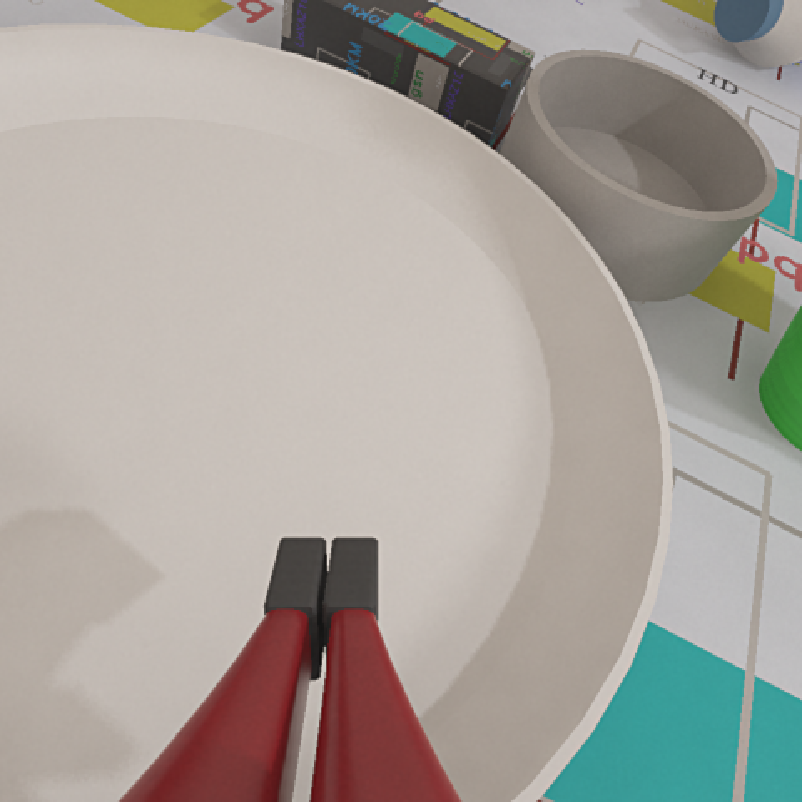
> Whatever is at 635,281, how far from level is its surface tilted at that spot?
90°
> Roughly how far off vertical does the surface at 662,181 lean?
90°
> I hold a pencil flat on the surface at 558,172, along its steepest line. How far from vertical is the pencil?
0°
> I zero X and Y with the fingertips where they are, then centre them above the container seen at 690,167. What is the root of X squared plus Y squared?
19.9cm
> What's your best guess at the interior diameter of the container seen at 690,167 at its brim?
8.6cm
